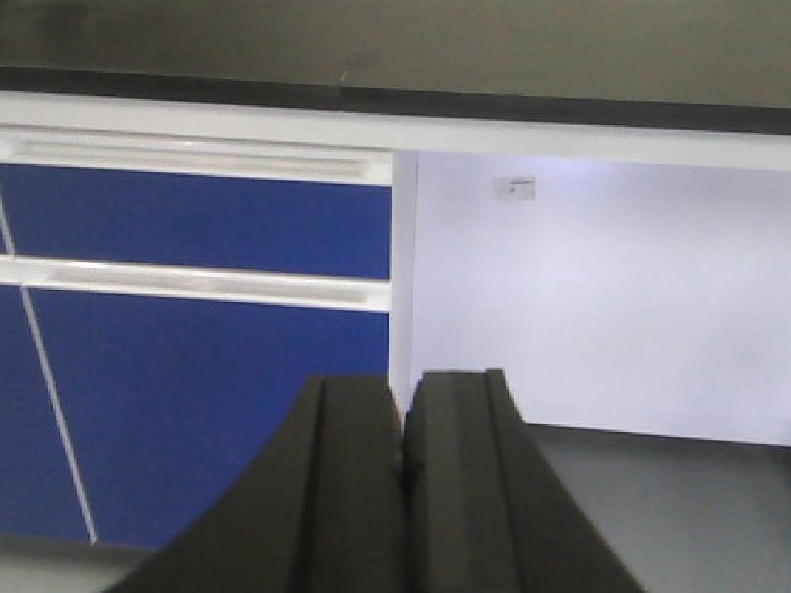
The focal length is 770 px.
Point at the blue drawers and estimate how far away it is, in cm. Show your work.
Location: (188, 217)
Edges: (5, 210), (387, 233)
Size in pixels = sqrt((387 - 5)**2 + (233 - 210)**2) = 383 px
Real size ~ 38.2 cm
Distance = focal length * real size / size in pixels = 770 * 38.2 / 383 = 76.8 cm
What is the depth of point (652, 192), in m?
1.030
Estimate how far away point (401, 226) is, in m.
0.814
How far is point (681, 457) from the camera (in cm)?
122.9
